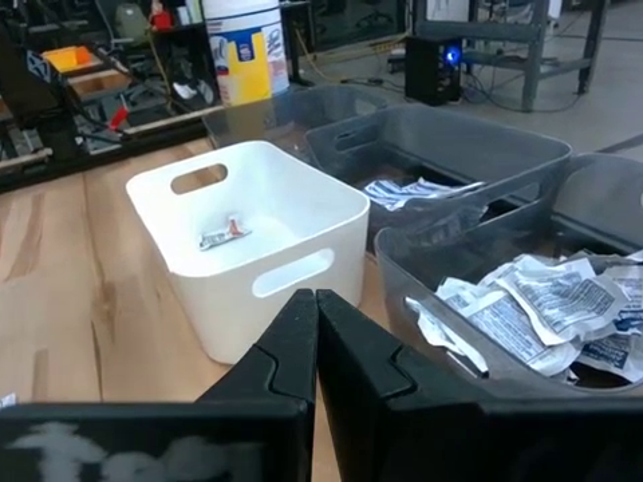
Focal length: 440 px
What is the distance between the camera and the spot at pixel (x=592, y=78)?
Around 390.2 cm

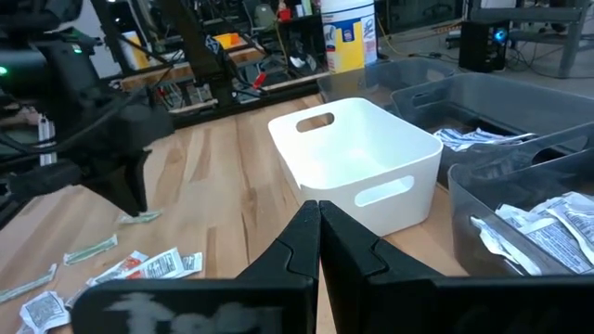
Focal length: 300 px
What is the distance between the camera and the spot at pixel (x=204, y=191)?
Around 43.3 cm

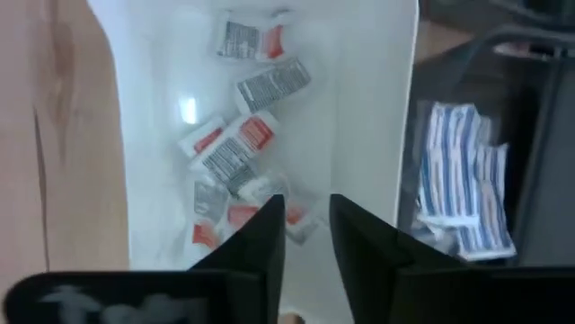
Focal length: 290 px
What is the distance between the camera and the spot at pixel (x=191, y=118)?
Around 19.1 cm

